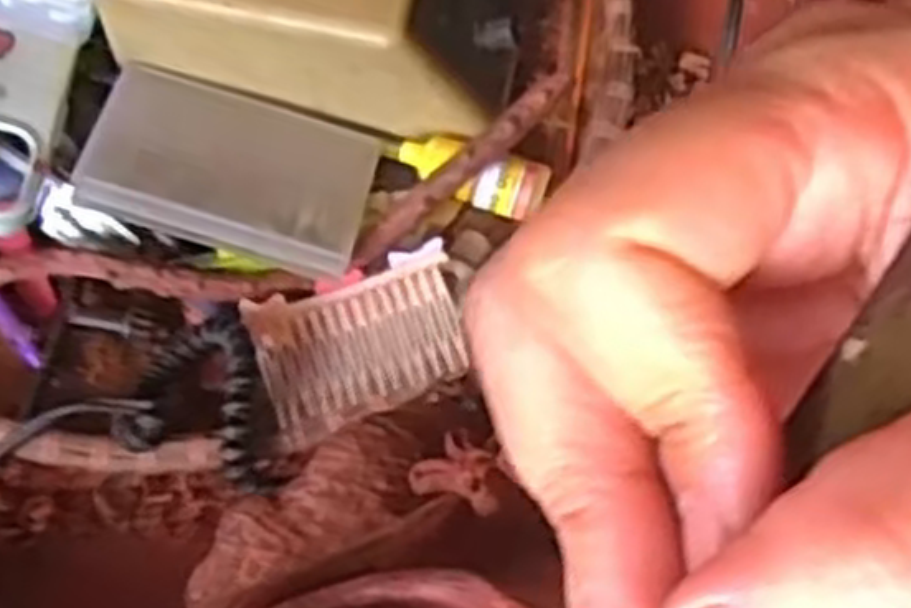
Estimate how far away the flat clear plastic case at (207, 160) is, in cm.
46.3
